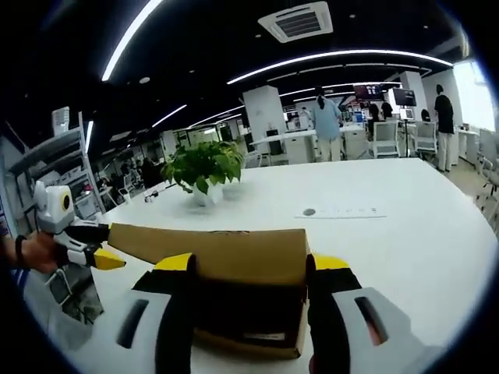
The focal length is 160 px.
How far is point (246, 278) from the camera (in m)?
0.088
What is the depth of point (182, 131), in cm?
535.2
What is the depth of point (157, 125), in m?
5.353
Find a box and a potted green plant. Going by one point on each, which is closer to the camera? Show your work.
Box: pixel (235, 262), depth: about 9.9 cm
Potted green plant: pixel (201, 167), depth: about 63.6 cm
Comparison: 9.9 < 63.6
Closer to the camera: box
